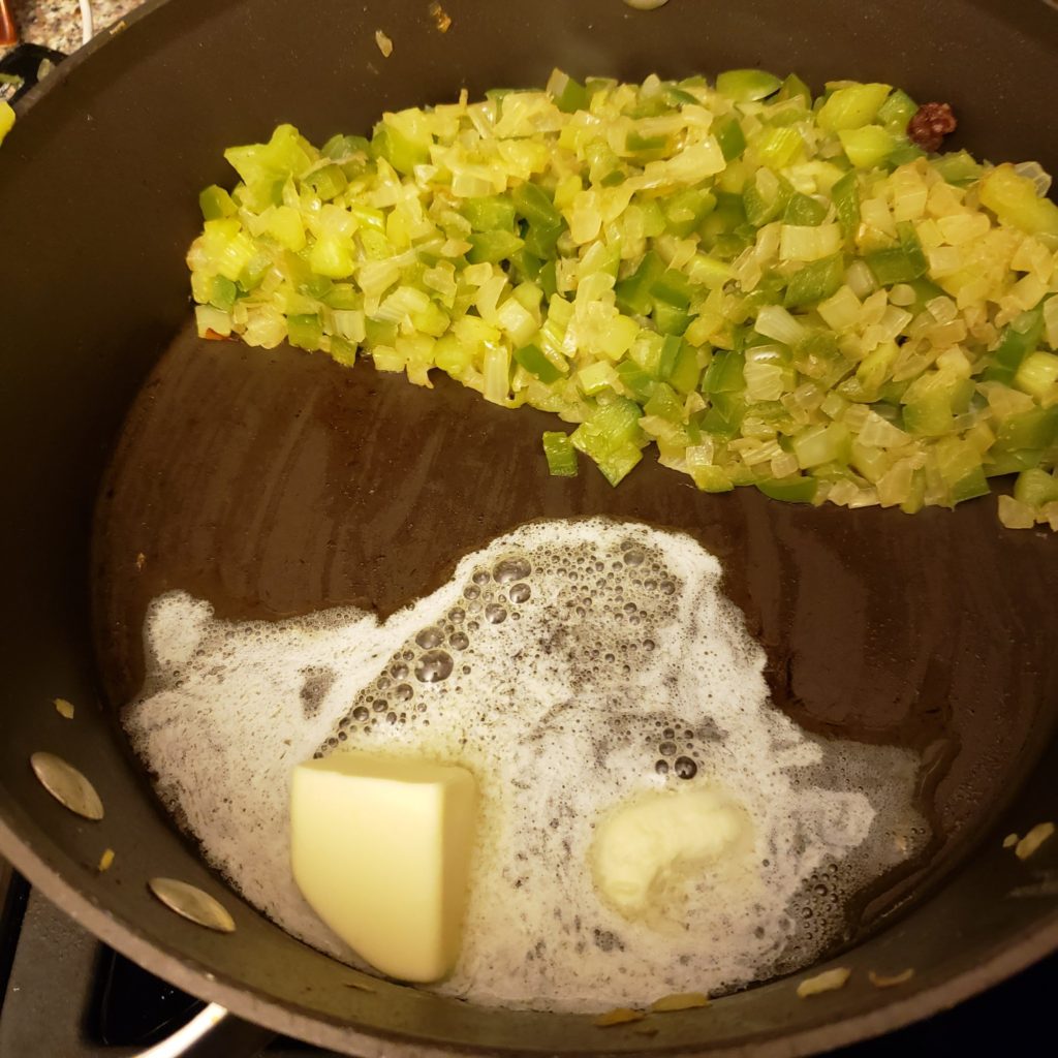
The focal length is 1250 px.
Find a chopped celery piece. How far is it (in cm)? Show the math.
Location: (851, 106)
Edge pixels: (817, 123), (889, 89)
Apparent size = sqrt((889 - 817)**2 + (123 - 89)**2) = 80 px
Actual size ~ 1.6 cm
Distance from the camera = focal length * actual size / apparent size = 1250 * 1.6 / 80 = 25.0 cm
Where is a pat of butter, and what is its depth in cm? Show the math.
Location: (385, 856)
Edge pixels: (349, 752), (430, 978)
Apparent size = sqrt((430 - 349)**2 + (978 - 752)**2) = 240 px
Actual size ~ 4.1 cm
Distance from the camera = focal length * actual size / apparent size = 1250 * 4.1 / 240 = 21.4 cm
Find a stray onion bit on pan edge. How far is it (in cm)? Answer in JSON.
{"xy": [679, 1002], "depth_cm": 20.8}
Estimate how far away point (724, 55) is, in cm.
27.0
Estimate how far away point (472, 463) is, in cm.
26.2
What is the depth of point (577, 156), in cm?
26.0
